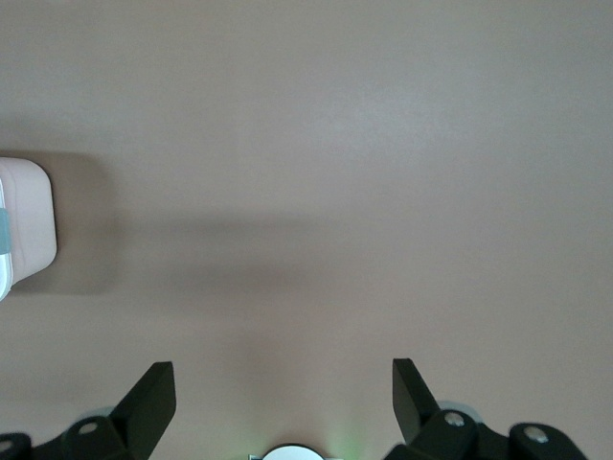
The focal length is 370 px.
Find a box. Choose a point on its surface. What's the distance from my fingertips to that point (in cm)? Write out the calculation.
Where the fingertips would meet: pixel (284, 366), depth ≈ 16.4 cm
Box: pixel (28, 225), depth ≈ 56.5 cm
Forward = object depth - fingertip depth = 56.5 - 16.4 = 40.1 cm
Right of the fingertips ≈ -42.1 cm
Down from the fingertips ≈ -6.9 cm
Straight-line distance = √(forward² + right² + down²) = √(40.1² + (-42.1)² + (-6.9)²) = 58.5 cm
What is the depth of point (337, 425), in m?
0.710
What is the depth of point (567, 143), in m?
0.592
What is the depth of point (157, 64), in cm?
59.9
